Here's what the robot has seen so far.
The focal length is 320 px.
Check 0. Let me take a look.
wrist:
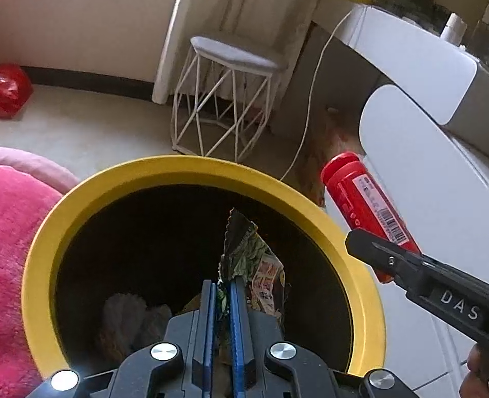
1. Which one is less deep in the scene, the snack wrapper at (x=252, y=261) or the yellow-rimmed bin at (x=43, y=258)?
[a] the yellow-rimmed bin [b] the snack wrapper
[b]
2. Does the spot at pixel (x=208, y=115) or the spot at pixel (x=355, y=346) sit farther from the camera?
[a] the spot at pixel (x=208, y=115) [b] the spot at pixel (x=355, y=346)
[a]
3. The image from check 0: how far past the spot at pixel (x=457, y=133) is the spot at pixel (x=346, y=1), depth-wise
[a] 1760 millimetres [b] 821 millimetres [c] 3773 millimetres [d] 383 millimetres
[d]
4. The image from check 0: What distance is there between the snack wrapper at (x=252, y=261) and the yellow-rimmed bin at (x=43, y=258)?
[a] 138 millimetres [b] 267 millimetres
[a]
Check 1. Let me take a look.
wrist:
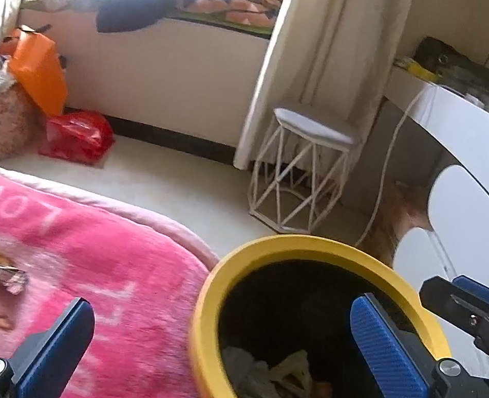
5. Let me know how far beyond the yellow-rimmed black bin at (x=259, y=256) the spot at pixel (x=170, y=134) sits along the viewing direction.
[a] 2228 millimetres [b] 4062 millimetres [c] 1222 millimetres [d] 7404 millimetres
[c]
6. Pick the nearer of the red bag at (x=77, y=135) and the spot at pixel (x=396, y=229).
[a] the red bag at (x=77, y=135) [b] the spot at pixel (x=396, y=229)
[b]
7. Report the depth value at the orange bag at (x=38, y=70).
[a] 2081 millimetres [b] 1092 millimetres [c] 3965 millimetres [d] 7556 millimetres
[b]
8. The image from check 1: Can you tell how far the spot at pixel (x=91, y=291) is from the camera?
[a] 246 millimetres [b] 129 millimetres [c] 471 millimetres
[a]
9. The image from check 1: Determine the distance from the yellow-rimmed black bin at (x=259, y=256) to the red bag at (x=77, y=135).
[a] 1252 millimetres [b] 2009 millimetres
[a]
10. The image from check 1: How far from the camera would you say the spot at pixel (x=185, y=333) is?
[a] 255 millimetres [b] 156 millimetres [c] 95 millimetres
[a]
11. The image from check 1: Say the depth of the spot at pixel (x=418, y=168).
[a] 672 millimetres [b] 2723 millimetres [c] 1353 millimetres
[c]
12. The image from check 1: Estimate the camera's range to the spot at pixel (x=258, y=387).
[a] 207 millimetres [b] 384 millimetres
[b]
